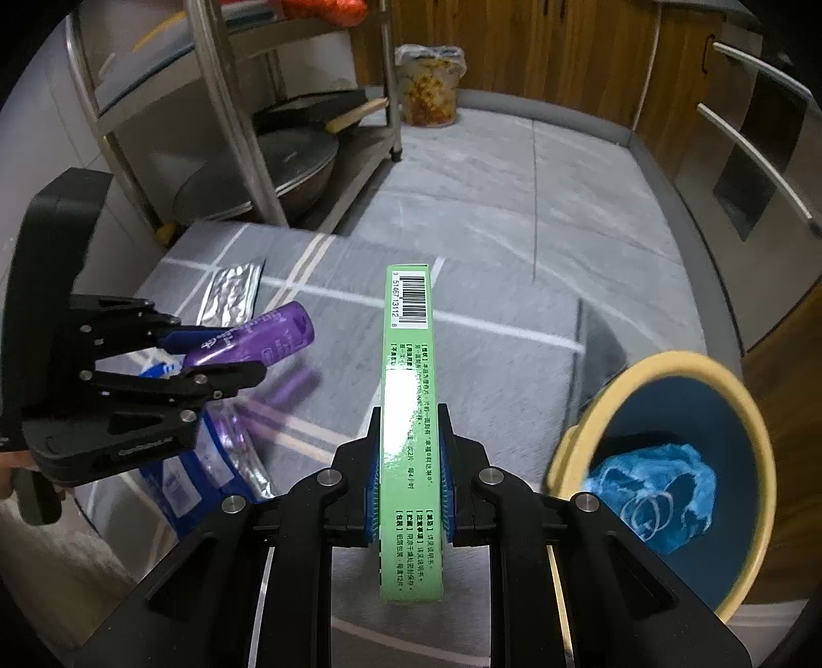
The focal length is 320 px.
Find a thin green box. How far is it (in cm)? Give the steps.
Location: (409, 432)
Opposite edges: (380, 434), (438, 432)
Size in pixels = sqrt((438 - 380)**2 + (434 - 432)**2) = 58 px
Real size ~ 1.8 cm
Distance from the camera = focal length * real size / size in pixels = 320 * 1.8 / 58 = 9.9 cm
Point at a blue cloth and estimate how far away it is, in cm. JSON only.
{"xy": [660, 490], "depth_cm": 23.1}
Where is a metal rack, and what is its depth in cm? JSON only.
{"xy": [380, 145], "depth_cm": 67.0}
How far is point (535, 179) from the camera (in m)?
0.764
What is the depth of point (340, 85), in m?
0.639
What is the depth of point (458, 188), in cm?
73.5
